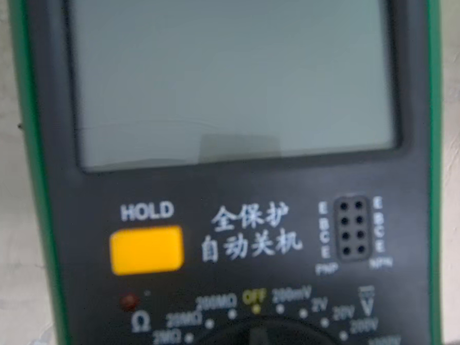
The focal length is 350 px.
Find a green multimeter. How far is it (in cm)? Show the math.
Location: (227, 17)
Edge pixels: (36, 200), (439, 185)
Apparent size = sqrt((439 - 36)**2 + (200 - 185)**2) = 403 px
True size ~ 7.8 cm
Depth = focal length * true size / apparent size = 350 * 7.8 / 403 = 6.8 cm
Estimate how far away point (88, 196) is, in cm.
6.4
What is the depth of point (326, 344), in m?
0.068
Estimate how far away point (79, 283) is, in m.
0.064
